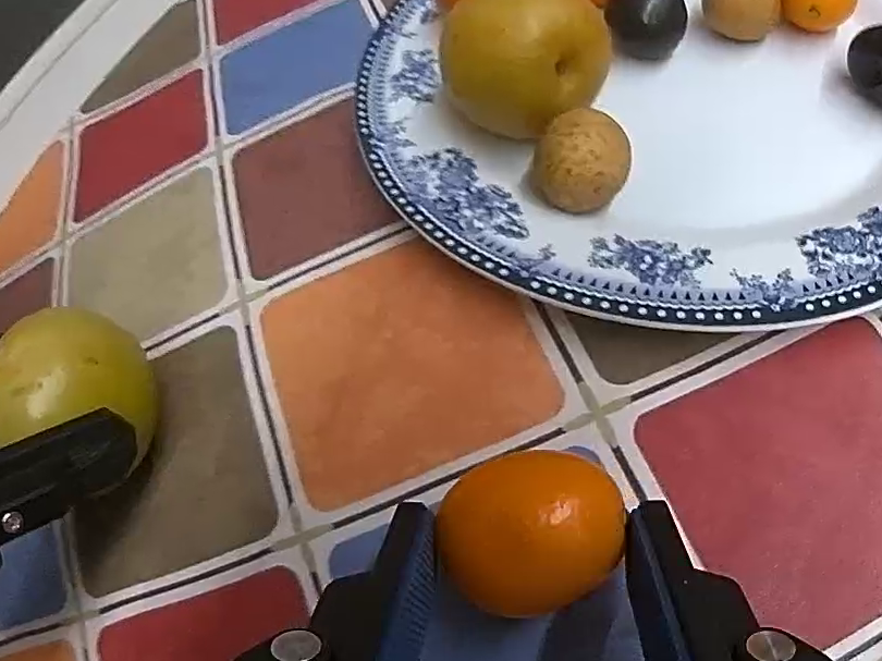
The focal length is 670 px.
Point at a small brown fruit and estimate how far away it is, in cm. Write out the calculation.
Pixel: (577, 158)
Endpoints: (558, 208), (605, 114)
Size in the image = √((605 − 558)² + (208 − 114)²) = 105 px
True size ≈ 2.8 cm
Distance from the camera = focal length × true size ÷ size in the image = 670 × 2.8 ÷ 105 = 17.9 cm
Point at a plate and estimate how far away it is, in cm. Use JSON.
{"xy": [778, 202], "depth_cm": 17.3}
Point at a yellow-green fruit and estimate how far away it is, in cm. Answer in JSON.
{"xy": [63, 364], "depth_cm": 13.2}
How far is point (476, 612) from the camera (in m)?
0.14
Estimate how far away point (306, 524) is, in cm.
15.1
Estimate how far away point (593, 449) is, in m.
0.15
